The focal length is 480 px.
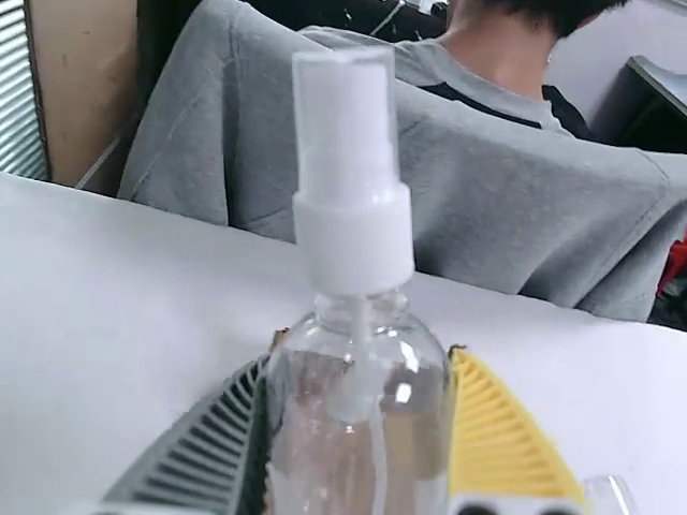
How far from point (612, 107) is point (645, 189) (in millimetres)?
1678

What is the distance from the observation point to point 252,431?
9.3 centimetres

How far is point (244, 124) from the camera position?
0.371 metres

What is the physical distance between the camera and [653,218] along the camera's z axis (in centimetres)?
38.0

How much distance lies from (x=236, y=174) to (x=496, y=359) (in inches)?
10.54

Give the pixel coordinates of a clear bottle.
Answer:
(360, 398)

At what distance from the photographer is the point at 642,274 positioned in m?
0.417

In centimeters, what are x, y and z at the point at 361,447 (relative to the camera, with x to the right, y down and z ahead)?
(0.3, 3.6, 9.4)

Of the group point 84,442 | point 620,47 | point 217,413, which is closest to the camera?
point 217,413

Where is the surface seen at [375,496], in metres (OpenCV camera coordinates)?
(0.006, 0.046, 0.096)

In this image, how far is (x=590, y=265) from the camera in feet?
1.381

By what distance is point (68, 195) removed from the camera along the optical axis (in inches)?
17.30

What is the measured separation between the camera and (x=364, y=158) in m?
0.084

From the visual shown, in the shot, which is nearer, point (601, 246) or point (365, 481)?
point (365, 481)

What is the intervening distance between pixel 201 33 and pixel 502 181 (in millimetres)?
237

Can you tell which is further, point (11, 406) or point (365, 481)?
point (11, 406)

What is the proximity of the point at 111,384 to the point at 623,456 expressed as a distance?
0.373m

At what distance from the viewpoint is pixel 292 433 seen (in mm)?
100
